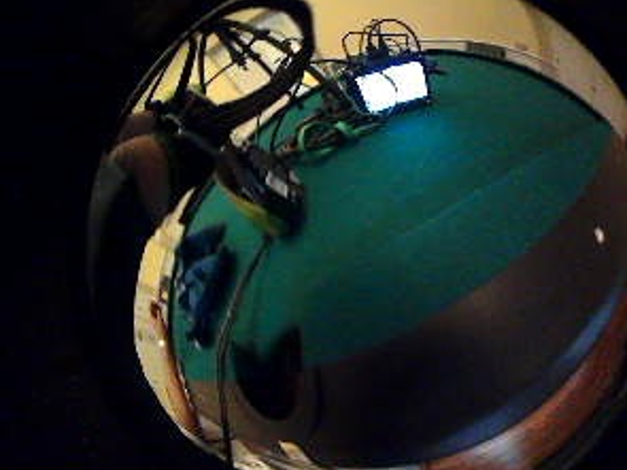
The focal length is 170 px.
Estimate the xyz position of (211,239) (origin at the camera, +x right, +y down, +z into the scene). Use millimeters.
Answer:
(-242, 8, 370)

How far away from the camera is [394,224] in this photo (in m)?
0.14

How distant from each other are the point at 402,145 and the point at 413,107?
0.422ft

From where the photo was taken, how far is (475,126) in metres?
0.13

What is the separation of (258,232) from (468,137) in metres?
0.34

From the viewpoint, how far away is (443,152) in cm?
14.4

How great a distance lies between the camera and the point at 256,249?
273mm

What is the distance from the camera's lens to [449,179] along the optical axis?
4.98 inches

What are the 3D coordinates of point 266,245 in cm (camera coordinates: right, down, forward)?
(-6.6, 1.4, 24.3)

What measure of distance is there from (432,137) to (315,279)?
0.735 feet

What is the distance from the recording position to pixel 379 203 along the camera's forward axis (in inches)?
6.46

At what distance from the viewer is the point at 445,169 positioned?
0.13 m

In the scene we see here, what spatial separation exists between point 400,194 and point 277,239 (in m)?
0.17

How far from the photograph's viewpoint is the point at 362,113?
249 mm

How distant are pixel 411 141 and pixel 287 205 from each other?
0.18 meters

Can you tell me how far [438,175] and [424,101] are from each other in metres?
0.20

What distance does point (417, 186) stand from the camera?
0.479 feet

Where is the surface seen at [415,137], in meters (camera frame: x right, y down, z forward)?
(0.126, -0.134, 0.179)
